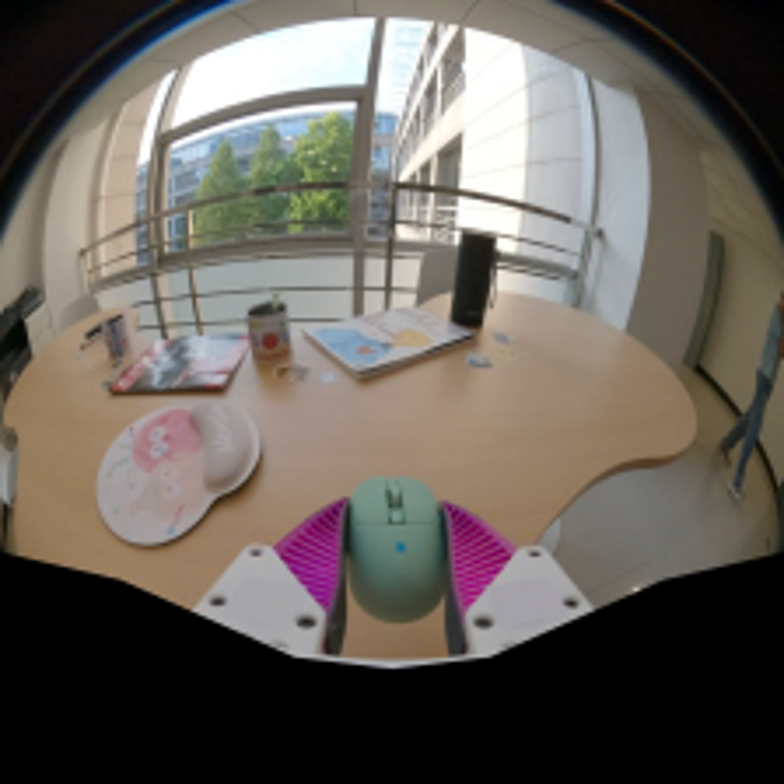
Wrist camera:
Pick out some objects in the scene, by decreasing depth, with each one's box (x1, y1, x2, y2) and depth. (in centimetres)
chair: [416, 248, 458, 304], 130.7 cm
black cylindrical speaker: [452, 231, 497, 326], 59.2 cm
book: [304, 308, 472, 378], 56.7 cm
small sticker: [490, 343, 518, 364], 56.6 cm
book: [108, 336, 248, 396], 46.9 cm
small sticker: [273, 364, 308, 382], 46.7 cm
mug: [248, 301, 290, 360], 44.8 cm
pink mouse pad: [98, 402, 262, 546], 26.1 cm

